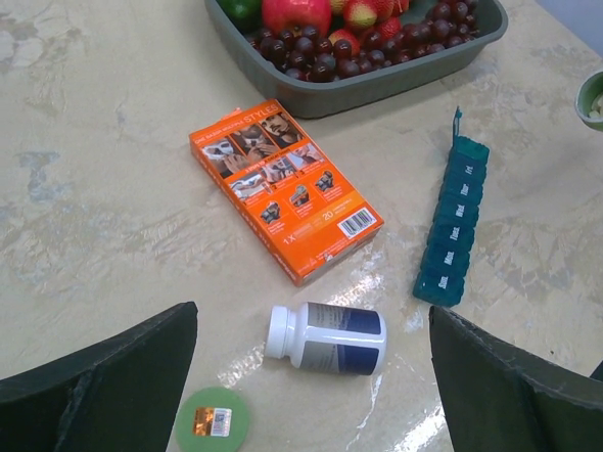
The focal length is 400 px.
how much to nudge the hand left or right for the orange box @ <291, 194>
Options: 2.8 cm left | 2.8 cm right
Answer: 2.8 cm left
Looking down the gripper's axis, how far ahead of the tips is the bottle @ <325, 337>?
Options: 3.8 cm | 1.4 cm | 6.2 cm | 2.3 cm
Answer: 6.2 cm
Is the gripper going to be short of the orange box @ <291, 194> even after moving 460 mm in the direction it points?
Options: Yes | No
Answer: No
